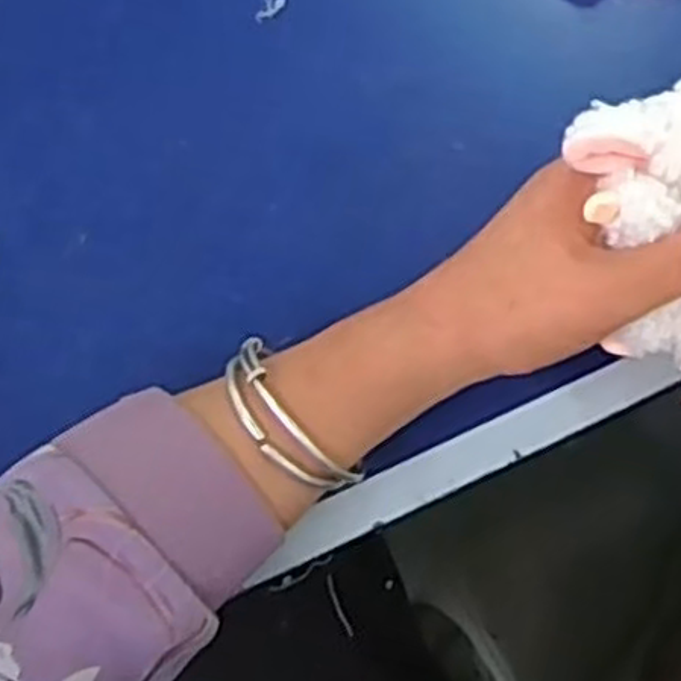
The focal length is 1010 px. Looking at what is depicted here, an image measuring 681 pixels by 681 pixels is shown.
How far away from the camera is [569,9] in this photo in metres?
0.49

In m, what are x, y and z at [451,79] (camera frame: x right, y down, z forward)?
(0.053, -0.126, 0.481)

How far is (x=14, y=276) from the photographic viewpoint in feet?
1.44

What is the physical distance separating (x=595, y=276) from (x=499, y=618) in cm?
91.9

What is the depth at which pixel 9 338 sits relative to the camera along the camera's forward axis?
0.43 metres

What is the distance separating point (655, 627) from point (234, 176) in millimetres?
578

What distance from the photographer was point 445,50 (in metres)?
0.48

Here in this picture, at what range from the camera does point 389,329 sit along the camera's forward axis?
0.38 metres

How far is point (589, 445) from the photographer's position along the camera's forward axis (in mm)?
1190

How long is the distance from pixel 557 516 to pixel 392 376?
34.54 inches

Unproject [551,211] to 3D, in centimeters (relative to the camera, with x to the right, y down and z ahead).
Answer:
(7.8, -4.8, 37.6)

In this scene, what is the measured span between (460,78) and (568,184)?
0.415 feet

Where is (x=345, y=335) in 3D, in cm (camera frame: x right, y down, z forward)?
(0.1, -0.2, 38.9)

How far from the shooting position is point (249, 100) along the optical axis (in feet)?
1.55

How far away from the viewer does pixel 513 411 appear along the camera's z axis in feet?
1.41

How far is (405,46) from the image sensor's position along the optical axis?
19.08 inches

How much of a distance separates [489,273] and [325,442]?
0.09 m

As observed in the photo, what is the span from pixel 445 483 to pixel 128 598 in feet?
0.47
